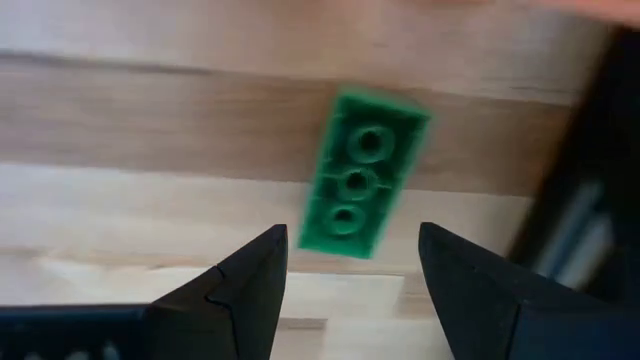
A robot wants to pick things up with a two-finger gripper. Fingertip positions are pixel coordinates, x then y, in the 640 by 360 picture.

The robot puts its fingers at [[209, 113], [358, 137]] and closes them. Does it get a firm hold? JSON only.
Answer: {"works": false, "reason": "finger_hits_object"}

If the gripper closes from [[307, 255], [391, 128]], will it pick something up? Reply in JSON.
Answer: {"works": false, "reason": "finger_hits_object"}

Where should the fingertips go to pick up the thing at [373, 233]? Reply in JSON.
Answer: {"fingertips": [[285, 163], [415, 188]]}

